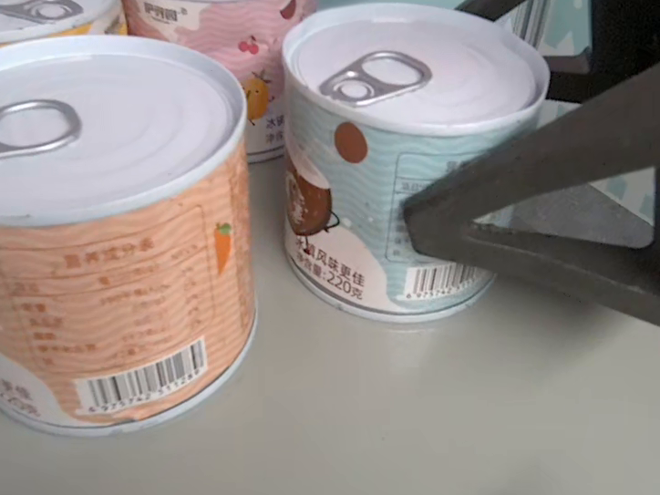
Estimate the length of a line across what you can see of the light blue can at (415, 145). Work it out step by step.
Physical size ≈ 9.4 cm
Edges: (415, 5), (415, 322)
Apparent size = 322 − 5 = 317 px
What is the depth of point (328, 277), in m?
0.183
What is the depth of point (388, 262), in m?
0.170
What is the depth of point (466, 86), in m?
0.164
